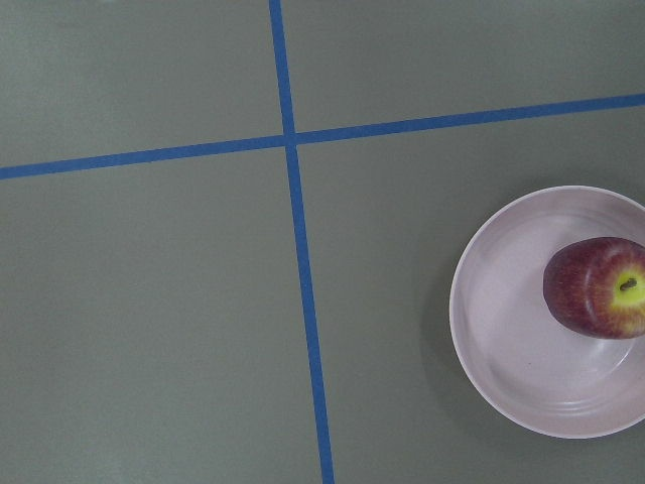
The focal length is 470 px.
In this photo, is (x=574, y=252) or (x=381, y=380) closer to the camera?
(x=574, y=252)

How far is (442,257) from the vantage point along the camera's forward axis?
0.40 metres

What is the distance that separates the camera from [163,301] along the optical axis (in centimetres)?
40.5

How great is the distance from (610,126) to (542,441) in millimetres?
275

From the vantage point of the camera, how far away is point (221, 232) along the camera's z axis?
15.98 inches

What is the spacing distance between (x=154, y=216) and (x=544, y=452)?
0.39 meters

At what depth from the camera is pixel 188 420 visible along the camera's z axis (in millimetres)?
402

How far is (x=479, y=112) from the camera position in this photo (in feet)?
1.33

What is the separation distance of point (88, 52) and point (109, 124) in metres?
0.07

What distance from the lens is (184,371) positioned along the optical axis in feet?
1.32

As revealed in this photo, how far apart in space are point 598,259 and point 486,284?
88 mm

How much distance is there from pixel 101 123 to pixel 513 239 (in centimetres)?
37.0

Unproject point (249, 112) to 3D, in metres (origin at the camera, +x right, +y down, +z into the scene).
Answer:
(-0.064, -0.115, 0.408)

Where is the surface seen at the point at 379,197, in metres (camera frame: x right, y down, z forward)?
(0.049, -0.040, 0.404)

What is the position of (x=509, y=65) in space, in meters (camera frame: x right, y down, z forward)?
(0.162, -0.155, 0.405)

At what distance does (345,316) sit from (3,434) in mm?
315

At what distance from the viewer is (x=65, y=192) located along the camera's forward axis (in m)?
0.41

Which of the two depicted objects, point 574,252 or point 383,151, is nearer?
point 574,252

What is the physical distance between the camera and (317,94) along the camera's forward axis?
408 millimetres

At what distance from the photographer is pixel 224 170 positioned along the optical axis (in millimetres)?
407

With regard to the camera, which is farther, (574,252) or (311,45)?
(311,45)
